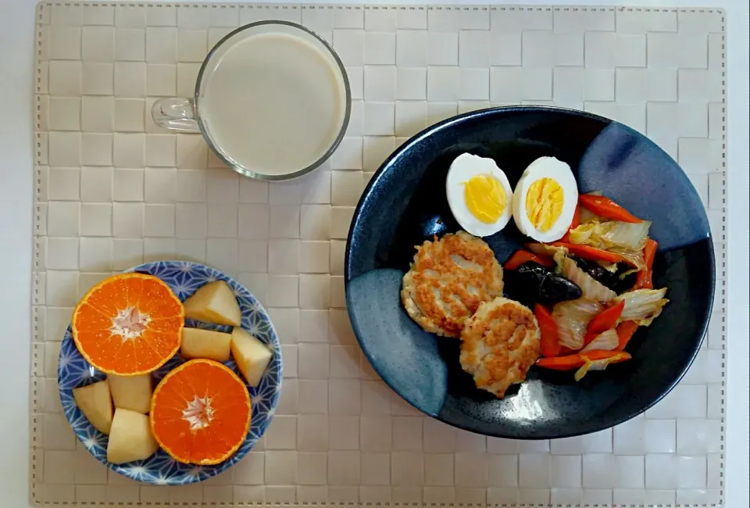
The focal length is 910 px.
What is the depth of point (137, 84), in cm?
62.5
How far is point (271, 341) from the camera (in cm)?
60.9
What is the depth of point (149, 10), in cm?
62.5
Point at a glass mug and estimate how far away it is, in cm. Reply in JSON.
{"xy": [266, 101], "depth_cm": 56.0}
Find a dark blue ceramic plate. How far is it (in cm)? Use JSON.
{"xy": [426, 216], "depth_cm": 60.8}
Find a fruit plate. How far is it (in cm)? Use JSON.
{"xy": [160, 459], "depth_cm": 60.6}
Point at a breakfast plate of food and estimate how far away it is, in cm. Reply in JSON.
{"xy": [529, 272], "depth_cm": 59.9}
